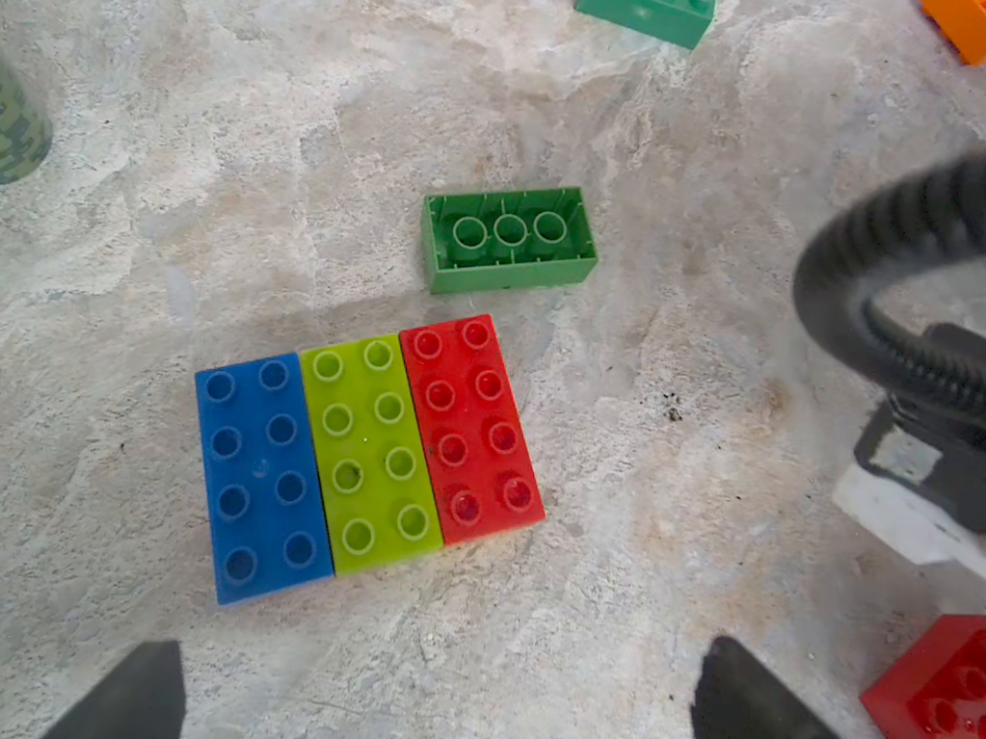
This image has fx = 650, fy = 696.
Input: If we cropped this photo down to only its left half, would the orange brick located at (981, 11) still be in it?
Output: no
Input: If the orange brick located at (981, 11) slid straight away from the gripper, which way would it move across this image, left or right?
Output: right
Input: If the gripper ignored the item closer to the image's bottom edge, which of the joined block located at (378, 488) or the orange brick located at (981, 11) would it pick?
Output: the orange brick
Input: Cutting away the image from the bottom up, is the orange brick located at (981, 11) gone before the built block located at (474, 440)?
Output: no
